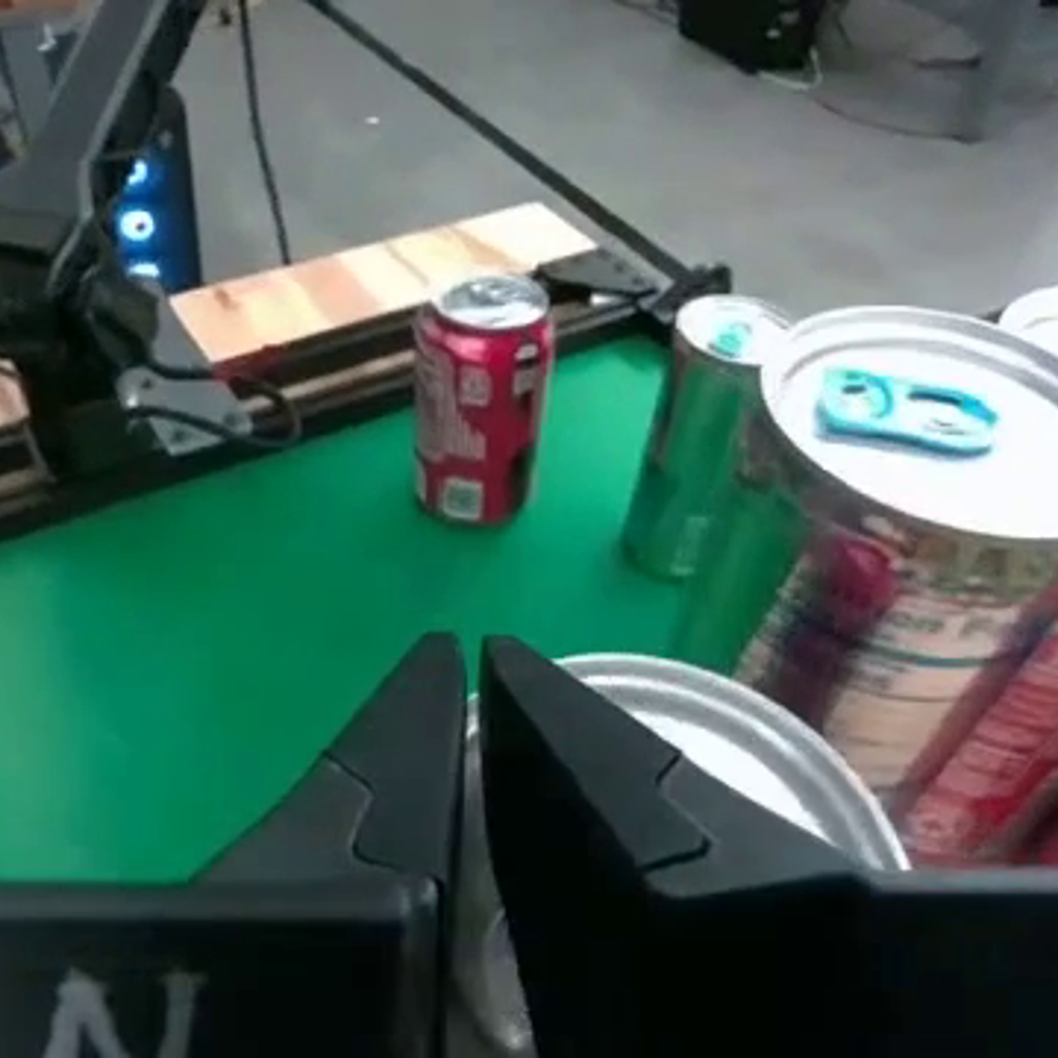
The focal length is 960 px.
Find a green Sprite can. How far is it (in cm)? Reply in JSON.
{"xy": [730, 327], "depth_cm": 40.9}
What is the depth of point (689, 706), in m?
0.108
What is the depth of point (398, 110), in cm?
283.0
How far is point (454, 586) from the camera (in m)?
0.476
